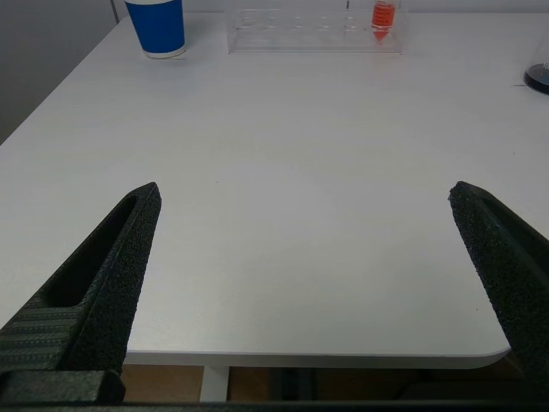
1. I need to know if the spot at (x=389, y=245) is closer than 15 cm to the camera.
no
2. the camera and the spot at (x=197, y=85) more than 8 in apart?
yes
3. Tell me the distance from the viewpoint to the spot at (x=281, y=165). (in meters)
Estimated at 0.335 m.
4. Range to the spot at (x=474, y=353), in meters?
The camera is 0.208 m from the spot at (x=474, y=353).
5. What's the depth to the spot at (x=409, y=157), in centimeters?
Roughly 34.0 cm.
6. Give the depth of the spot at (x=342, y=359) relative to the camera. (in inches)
Its depth is about 8.4 in.
